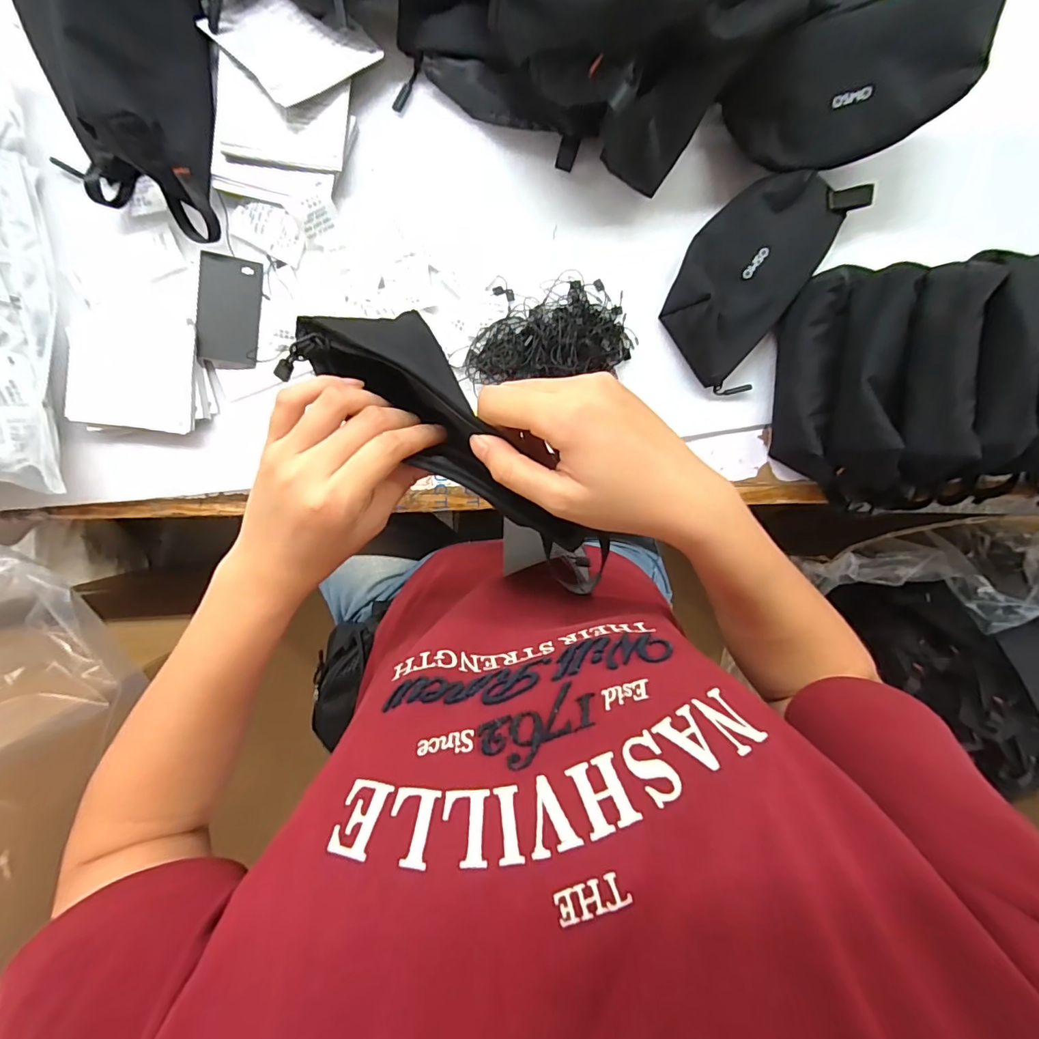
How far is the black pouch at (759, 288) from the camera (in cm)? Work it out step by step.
Edges: (862, 185), (716, 394)
Real size ≈ 22.6 cm
Size in pixels = √((862 − 716)² + (394 − 185)²) = 255 px
Focal length ≈ 470 px
Distance = focal length × real size / size in pixels = 470 × 22.6 / 255 = 41.7 cm
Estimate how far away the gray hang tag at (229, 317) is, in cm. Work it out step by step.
Edges: (233, 256), (226, 369)
Real size ≈ 10.2 cm
Size in pixels = √((233 − 226)² + (369 − 256)²) = 113 px
Distance = focal length × real size / size in pixels = 470 × 10.2 / 113 = 42.4 cm
